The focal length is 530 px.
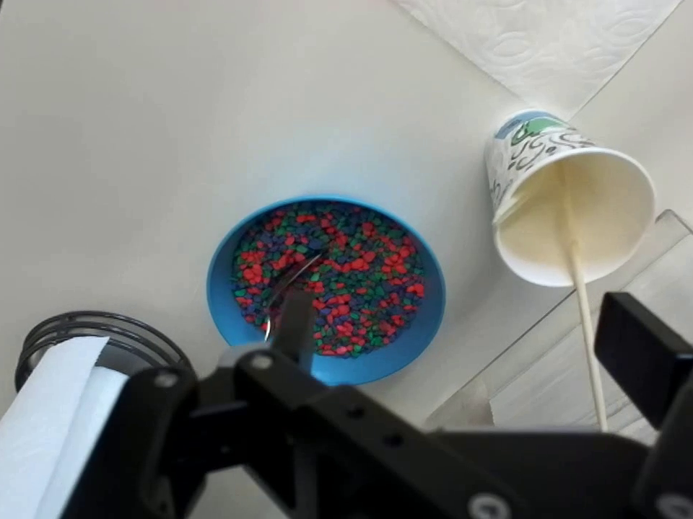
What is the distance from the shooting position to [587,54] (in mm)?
352

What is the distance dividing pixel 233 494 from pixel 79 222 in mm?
381

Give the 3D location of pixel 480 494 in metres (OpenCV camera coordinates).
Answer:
(0.018, 0.031, 0.071)

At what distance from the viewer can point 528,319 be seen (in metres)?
0.479

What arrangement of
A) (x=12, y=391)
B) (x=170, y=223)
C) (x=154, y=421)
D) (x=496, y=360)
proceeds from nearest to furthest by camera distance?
(x=154, y=421) < (x=170, y=223) < (x=496, y=360) < (x=12, y=391)

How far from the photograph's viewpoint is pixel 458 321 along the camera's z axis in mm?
482

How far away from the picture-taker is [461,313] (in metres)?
0.477

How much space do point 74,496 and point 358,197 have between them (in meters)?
0.350

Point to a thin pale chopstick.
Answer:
[588, 324]

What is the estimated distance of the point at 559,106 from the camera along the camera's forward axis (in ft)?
1.220

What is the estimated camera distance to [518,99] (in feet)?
1.215

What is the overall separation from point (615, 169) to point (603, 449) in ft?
0.769

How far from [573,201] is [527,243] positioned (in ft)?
0.123

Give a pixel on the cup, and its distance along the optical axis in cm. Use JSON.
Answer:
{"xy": [512, 162], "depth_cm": 31.1}

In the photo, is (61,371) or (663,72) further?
(61,371)

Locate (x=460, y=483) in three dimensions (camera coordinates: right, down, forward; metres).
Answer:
(0.016, 0.031, 0.072)

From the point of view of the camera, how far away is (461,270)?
17.76 inches

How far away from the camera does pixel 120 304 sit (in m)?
0.485

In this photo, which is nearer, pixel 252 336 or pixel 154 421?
pixel 154 421
